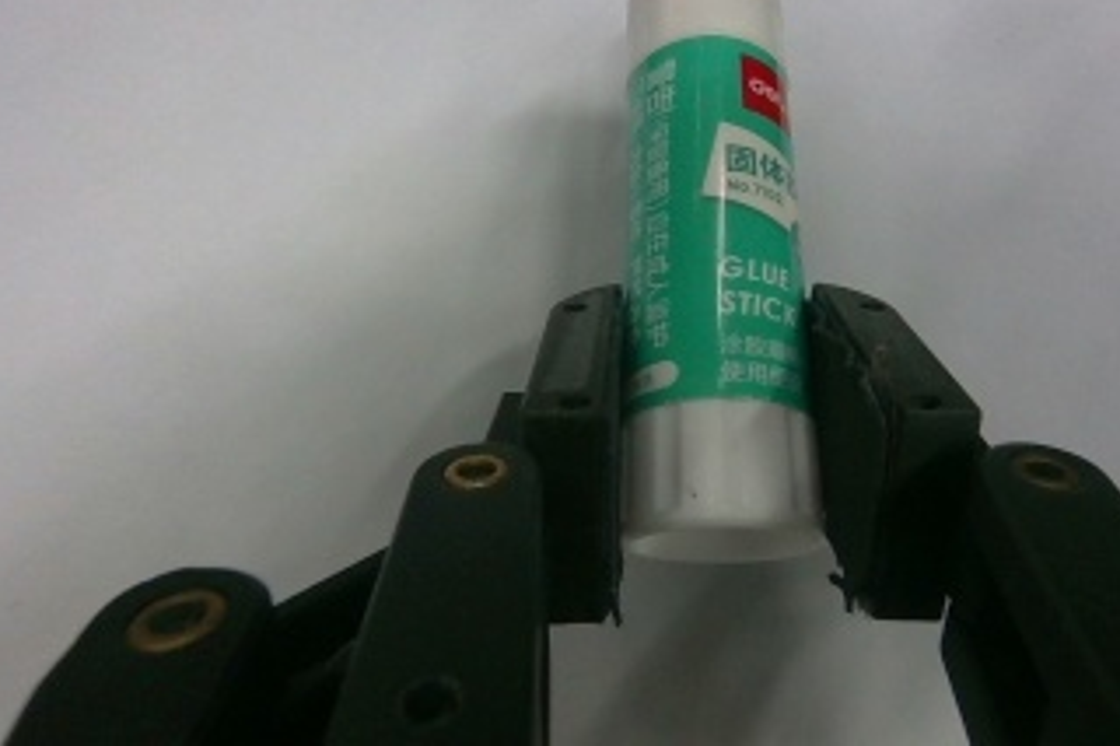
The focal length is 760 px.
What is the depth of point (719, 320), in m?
0.081
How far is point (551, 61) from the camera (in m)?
0.165
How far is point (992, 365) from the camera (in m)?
0.146
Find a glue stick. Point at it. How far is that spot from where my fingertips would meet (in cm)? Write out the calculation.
Where the fingertips would meet: pixel (708, 377), depth: about 11.4 cm
Glue stick: pixel (722, 474), depth: about 7.6 cm
Forward = object depth - fingertip depth = 7.6 - 11.4 = -3.8 cm
Right of the fingertips: about -0.2 cm
Down from the fingertips: about 0.7 cm
Distance = sqrt(forward^2 + right^2 + down^2) = sqrt((-3.8)^2 + (-0.2)^2 + 0.7^2) = 3.9 cm
